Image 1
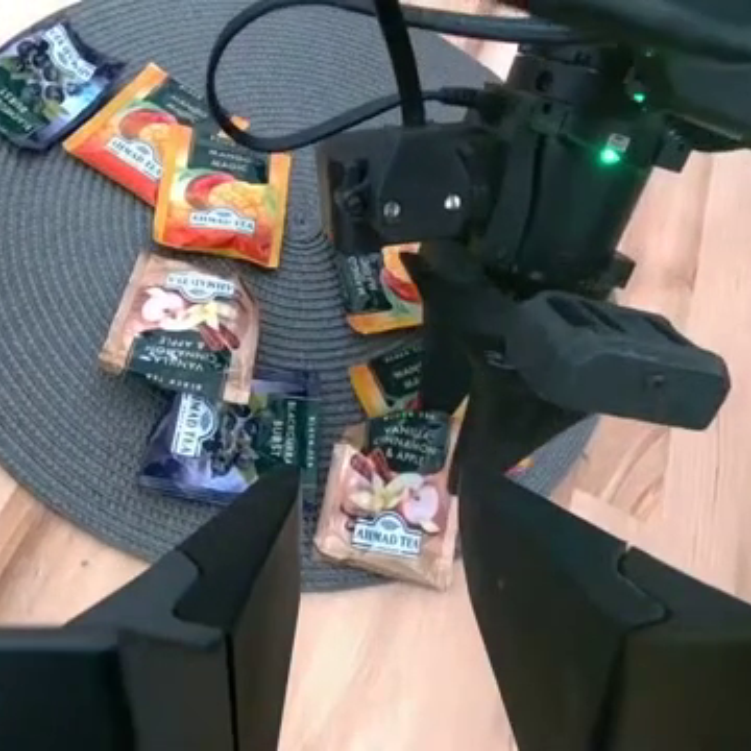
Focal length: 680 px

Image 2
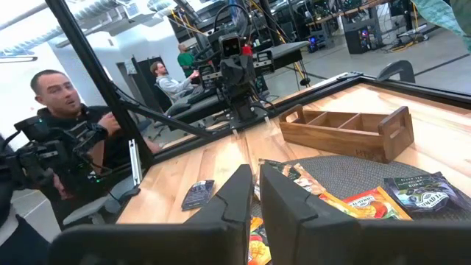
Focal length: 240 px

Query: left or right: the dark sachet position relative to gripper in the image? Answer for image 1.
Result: left
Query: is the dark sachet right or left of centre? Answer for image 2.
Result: right
